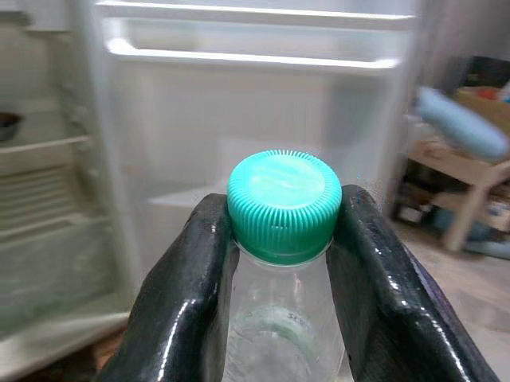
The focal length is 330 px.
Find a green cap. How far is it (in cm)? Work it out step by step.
Pixel: (284, 194)
Edge pixels: (227, 197), (336, 216)
Size in pixels = sqrt((336 - 227)^2 + (216 - 197)^2) = 111 px
True size ≈ 2.8 cm
Distance = focal length * true size / size in pixels = 330 * 2.8 / 111 = 8.3 cm
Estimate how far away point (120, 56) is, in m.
0.387
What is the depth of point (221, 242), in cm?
7.2
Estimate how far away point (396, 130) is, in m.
0.386
